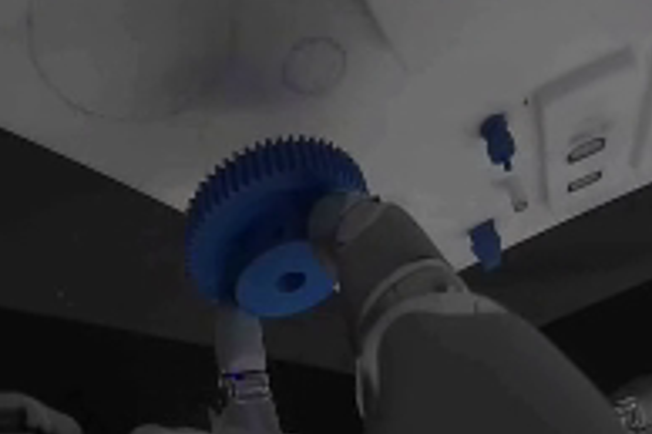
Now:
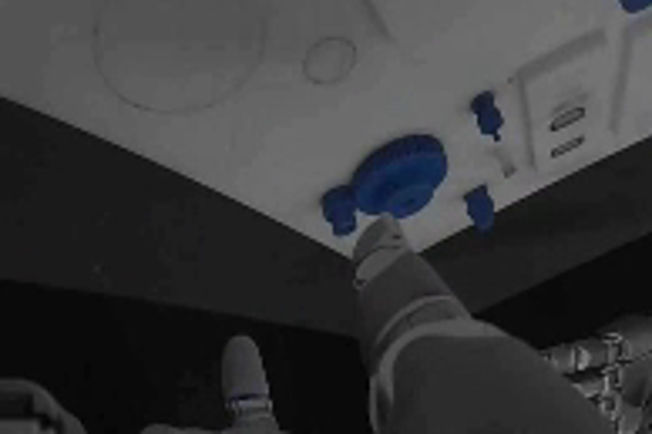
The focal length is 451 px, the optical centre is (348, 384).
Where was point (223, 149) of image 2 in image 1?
[192, 167]
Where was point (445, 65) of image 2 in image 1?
[451, 80]
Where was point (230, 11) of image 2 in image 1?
[189, 0]
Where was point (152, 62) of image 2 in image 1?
[101, 60]
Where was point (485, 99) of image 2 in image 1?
[497, 122]
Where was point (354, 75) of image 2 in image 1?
[343, 86]
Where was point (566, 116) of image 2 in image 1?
[585, 146]
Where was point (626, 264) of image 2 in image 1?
[633, 304]
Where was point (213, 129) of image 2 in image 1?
[178, 143]
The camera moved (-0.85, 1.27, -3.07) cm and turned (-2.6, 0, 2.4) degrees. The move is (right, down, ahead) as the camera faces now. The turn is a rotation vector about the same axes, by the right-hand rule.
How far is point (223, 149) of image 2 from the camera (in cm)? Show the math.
In image 1: (192, 167)
Lens distortion: too large to triangulate
Depth ~ 20.3 cm
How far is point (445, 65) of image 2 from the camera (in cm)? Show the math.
In image 1: (451, 80)
Lens distortion: too large to triangulate
Depth ~ 19.6 cm
